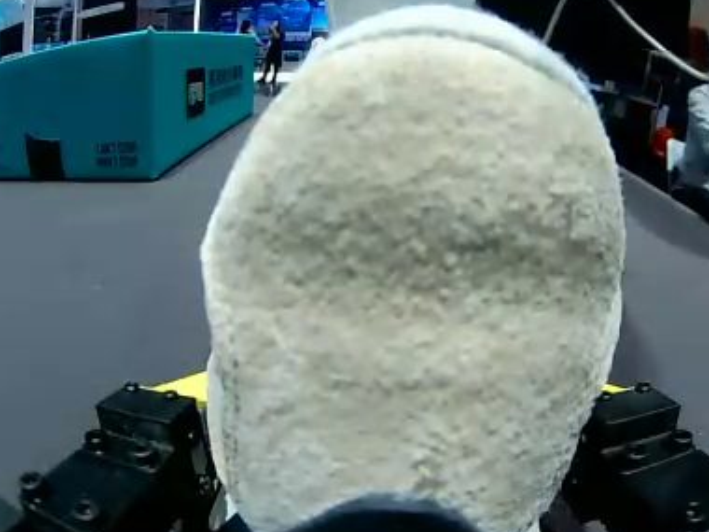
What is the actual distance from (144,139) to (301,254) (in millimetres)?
345

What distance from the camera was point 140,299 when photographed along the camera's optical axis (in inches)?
7.38

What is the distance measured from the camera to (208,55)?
40.1cm

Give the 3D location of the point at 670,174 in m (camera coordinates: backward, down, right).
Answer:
(-1.310, -0.382, 1.400)

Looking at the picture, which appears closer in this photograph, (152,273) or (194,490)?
(194,490)

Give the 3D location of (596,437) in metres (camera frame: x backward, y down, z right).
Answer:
(-0.062, 0.035, 0.046)

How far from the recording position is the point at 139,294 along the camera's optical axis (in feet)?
0.628

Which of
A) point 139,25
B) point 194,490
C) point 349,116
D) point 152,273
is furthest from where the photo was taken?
point 139,25

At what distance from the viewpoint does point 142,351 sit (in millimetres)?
156

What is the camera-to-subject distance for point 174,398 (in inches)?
3.02

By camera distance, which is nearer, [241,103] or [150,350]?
[150,350]

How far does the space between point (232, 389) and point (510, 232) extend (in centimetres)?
4.6

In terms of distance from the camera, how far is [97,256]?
8.63 inches

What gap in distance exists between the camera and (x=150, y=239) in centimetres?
24.4

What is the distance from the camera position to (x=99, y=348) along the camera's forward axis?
153 mm

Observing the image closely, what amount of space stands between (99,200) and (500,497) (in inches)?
14.20

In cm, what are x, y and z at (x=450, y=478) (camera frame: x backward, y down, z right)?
(-5.2, 3.2, 1.3)

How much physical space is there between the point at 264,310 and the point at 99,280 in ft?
0.653

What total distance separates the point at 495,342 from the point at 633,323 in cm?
18.7

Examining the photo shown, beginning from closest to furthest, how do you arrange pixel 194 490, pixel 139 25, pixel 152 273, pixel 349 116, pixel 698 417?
pixel 349 116 < pixel 194 490 < pixel 698 417 < pixel 152 273 < pixel 139 25

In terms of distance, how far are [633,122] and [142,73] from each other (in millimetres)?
2822

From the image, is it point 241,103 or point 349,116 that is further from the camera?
point 241,103

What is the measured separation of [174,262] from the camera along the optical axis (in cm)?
22.2
